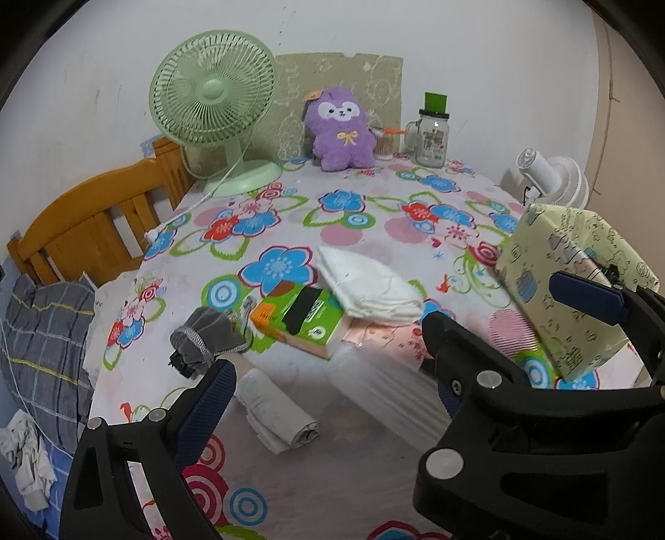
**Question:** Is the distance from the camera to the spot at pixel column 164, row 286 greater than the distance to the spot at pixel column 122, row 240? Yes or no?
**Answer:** no

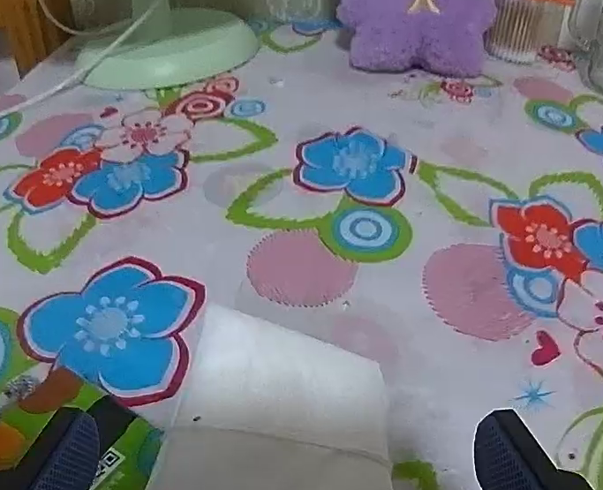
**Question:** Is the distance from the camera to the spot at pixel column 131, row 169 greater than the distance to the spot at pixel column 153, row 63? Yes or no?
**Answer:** no

